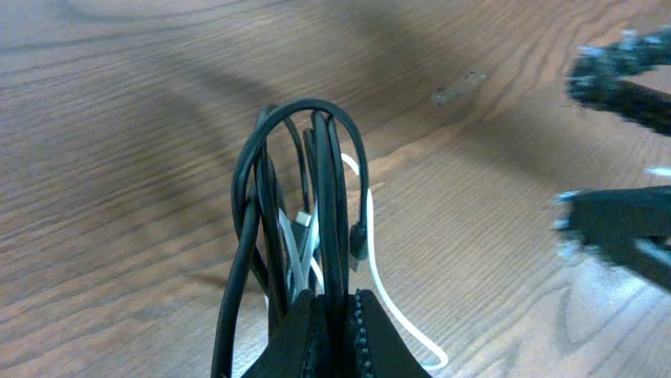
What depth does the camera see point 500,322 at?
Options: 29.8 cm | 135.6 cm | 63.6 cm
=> 29.8 cm
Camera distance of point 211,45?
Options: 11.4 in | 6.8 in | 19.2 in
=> 11.4 in
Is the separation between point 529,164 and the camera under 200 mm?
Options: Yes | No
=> No
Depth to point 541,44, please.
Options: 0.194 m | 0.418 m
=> 0.418 m
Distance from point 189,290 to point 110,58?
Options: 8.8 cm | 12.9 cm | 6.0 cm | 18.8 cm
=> 18.8 cm
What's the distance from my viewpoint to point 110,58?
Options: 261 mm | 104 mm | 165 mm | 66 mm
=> 261 mm
